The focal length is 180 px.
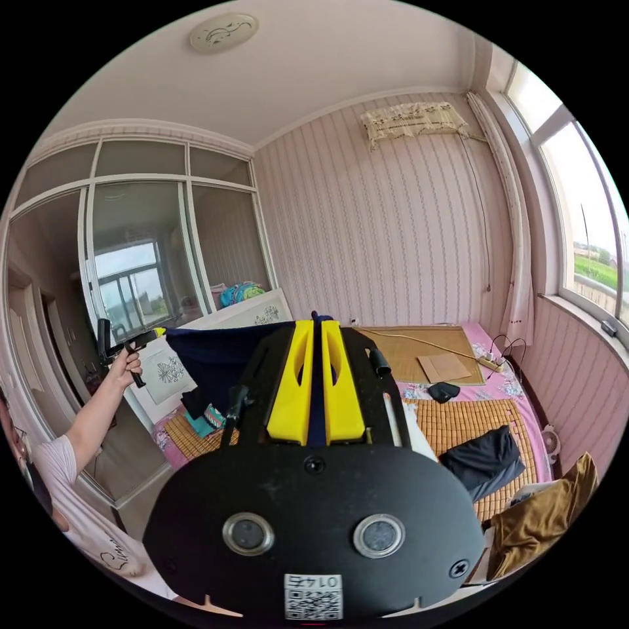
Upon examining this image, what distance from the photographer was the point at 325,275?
194.9 centimetres

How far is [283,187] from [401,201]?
127.9 cm

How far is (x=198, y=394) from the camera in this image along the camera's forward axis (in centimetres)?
88.8

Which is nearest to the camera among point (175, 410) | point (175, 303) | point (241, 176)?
point (175, 410)

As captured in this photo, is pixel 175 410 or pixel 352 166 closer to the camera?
pixel 175 410

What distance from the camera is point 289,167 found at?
5.308ft

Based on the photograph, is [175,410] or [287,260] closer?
[175,410]

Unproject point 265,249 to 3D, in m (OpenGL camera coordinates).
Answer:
(-0.626, 0.862, -2.091)

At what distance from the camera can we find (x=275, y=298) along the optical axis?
2122mm

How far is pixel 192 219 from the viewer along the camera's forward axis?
125.4 centimetres

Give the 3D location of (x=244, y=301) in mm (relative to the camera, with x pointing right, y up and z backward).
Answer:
(-720, 192, -1755)

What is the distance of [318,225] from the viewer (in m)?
1.767

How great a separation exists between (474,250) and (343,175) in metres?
1.423

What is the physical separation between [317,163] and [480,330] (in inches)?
89.16

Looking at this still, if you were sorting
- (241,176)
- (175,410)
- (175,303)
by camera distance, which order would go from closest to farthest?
(175,410) → (175,303) → (241,176)

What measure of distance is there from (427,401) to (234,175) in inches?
107.68

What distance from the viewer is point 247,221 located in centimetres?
193.3

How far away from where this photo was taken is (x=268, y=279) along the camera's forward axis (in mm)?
2205

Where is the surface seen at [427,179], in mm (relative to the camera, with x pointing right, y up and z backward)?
(995, 1264, -1165)

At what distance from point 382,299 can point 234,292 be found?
159.4 cm

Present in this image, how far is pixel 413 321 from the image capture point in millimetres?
1707

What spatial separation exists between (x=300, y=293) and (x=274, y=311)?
14.59 inches

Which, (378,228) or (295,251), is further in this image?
(295,251)
